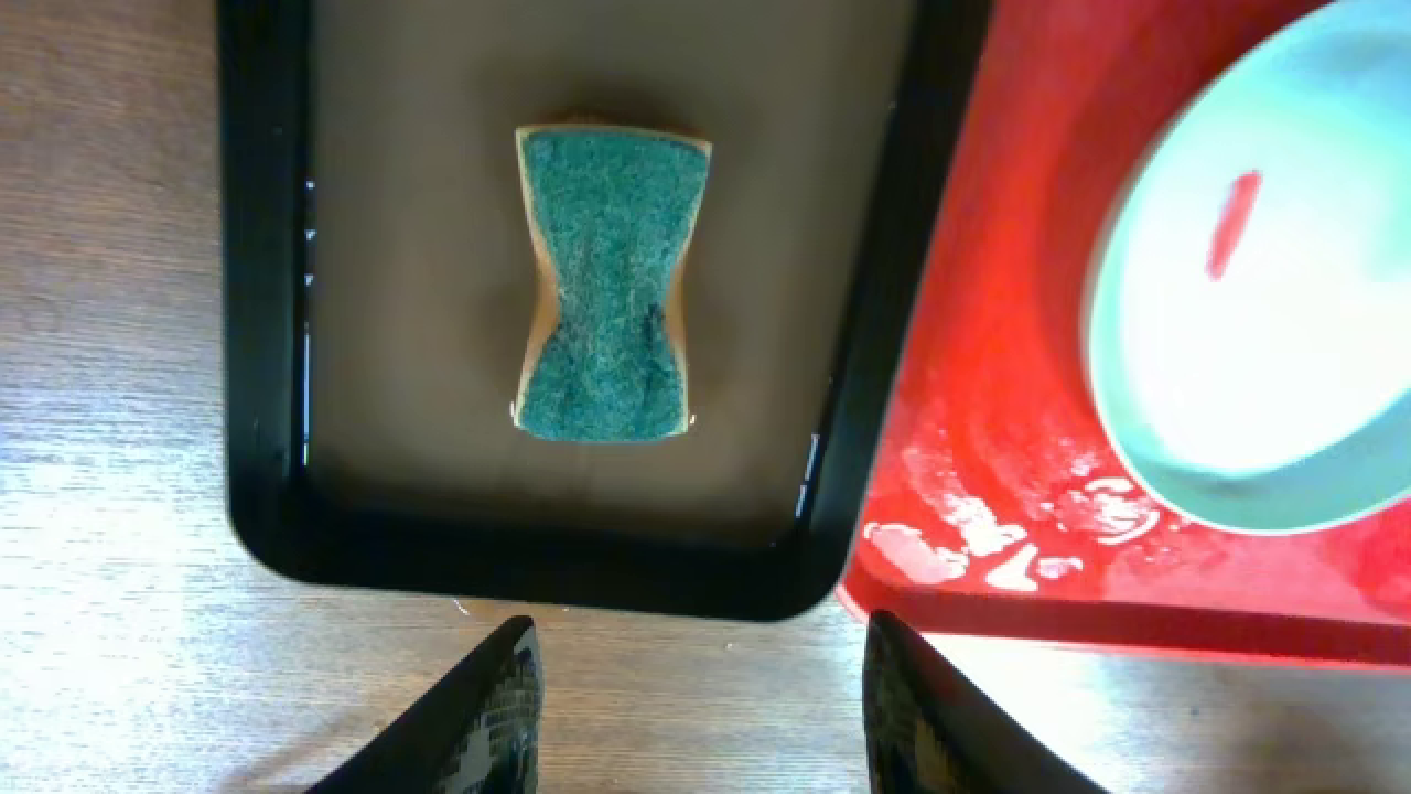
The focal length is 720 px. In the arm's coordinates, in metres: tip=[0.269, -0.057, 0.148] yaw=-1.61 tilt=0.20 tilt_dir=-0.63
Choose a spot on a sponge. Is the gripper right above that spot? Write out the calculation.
Sponge: pixel (609, 177)
Spot straight below the gripper: (657, 387)
Gap right in the picture ~ -0.012 m
Gap up in the picture ~ 0.062 m
Picture right, in the arm's axes = (cos(yaw), sin(yaw)) = (cos(-1.61), sin(-1.61)) = (-0.039, -0.999)
Picture up, in the arm's axes = (-sin(yaw), cos(yaw)) = (0.999, -0.039)
Move = gap right * picture right + gap up * picture up = -0.012 * (-0.039, -0.999) + 0.062 * (0.999, -0.039) = (0.062, 0.010) m
Target = tip + move = (0.269, -0.057) + (0.062, 0.010) = (0.331, -0.047) m
Distance to move = sqrt(0.062**2 + 0.010**2) = 0.063 m
Lined up (within 0.02 m)? 0.063 >= 0.02, so no
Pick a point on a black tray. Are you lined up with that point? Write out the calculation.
Black tray: pixel (325, 541)
Spot straight below the gripper: (657, 387)
Gap right in the picture ~ -0.108 m
Gap up in the picture ~ -0.053 m
Picture right, in the arm's axes = (cos(yaw), sin(yaw)) = (cos(-1.61), sin(-1.61)) = (-0.039, -0.999)
Picture up, in the arm's axes = (-sin(yaw), cos(yaw)) = (0.999, -0.039)
Move = gap right * picture right + gap up * picture up = -0.108 * (-0.039, -0.999) + (-0.053) * (0.999, -0.039) = (-0.049, 0.110) m
Target = tip + move = (0.269, -0.057) + (-0.049, 0.110) = (0.220, 0.053) m
Distance to move = sqrt((-0.049)**2 + 0.110**2) = 0.120 m
Lined up (within 0.02 m)? 0.120 >= 0.02, so no
